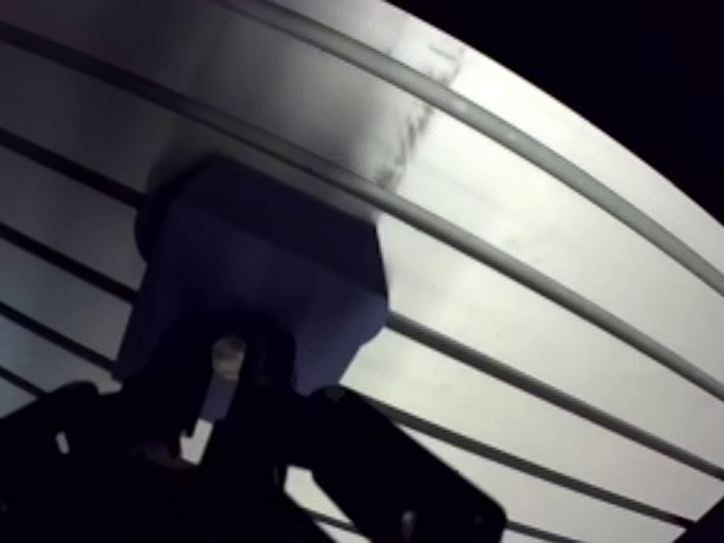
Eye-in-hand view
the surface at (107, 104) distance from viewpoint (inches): 8
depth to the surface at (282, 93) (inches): 8
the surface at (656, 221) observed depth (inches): 9
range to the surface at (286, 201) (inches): 8
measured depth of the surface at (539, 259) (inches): 10
